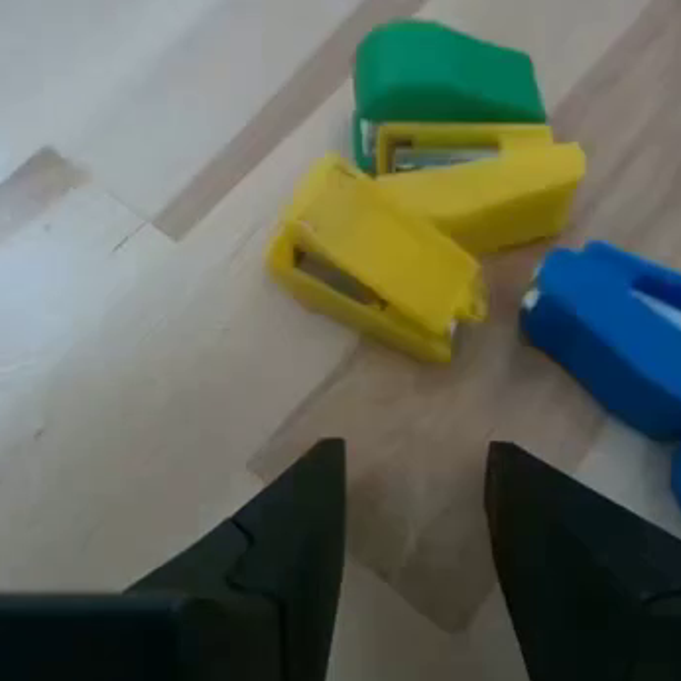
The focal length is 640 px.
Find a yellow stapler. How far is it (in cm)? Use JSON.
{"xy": [371, 266], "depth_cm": 10.9}
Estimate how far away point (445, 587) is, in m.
0.107
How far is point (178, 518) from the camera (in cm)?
11.3
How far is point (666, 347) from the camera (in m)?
0.104
